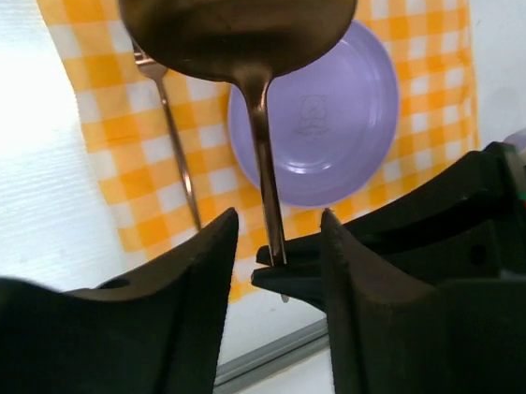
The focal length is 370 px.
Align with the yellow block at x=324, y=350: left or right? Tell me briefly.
This image doesn't seem to have a yellow block in it.
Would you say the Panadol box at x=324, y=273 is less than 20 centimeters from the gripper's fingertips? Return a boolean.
I don't see the Panadol box anywhere in the frame.
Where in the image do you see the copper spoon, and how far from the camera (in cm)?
x=237, y=1, 13.5 centimeters
